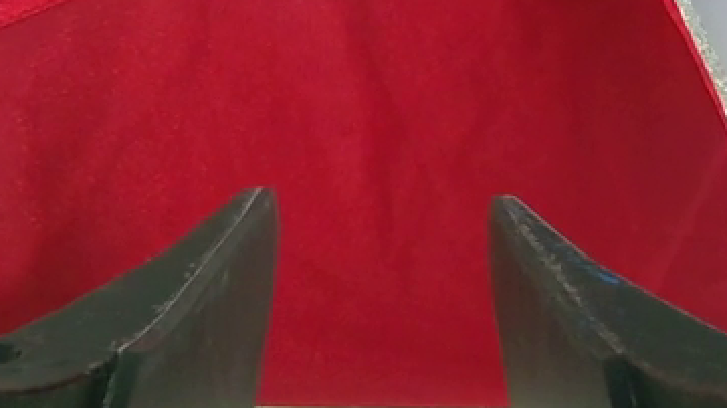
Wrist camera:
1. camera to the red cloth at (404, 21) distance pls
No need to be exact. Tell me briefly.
The depth of the red cloth is 0.30 metres.
